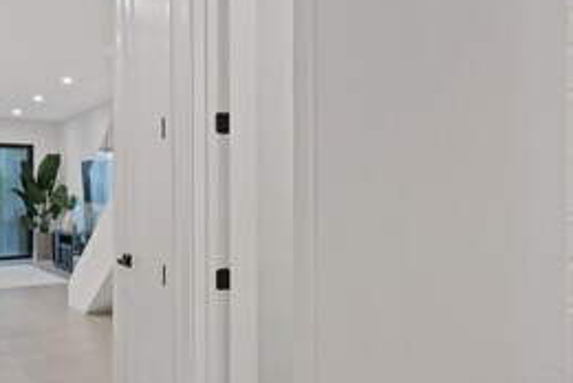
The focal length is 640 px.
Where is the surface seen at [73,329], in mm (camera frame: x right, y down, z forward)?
(-1886, 1278, 6428)

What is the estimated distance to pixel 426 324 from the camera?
4.75 ft

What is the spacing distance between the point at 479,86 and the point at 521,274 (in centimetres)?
41

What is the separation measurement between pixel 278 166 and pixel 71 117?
11156mm

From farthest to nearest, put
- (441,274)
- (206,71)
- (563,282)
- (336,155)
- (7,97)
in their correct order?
(7,97) > (206,71) > (336,155) > (441,274) > (563,282)

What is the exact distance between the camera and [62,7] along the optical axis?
590 centimetres

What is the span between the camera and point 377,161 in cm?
160

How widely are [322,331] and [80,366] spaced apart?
12.0 ft

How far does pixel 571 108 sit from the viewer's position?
3.70 feet

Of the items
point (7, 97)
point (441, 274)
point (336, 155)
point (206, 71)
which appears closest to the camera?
point (441, 274)

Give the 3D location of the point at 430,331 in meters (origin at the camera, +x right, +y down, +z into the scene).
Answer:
(0.34, 0.32, 1.43)

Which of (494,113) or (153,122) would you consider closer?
(494,113)

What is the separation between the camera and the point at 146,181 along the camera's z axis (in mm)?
3148

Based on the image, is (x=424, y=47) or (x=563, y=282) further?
(x=424, y=47)

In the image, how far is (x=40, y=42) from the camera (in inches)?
284

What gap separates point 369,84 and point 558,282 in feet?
2.40

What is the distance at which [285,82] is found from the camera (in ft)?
9.34

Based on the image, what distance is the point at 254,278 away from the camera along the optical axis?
8.92 ft

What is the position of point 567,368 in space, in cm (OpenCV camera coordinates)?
(53, 34, 112)

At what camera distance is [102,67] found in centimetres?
840

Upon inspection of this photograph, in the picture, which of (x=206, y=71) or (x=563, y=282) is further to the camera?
(x=206, y=71)

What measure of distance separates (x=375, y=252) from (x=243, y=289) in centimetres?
117

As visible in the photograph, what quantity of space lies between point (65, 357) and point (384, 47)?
447 cm
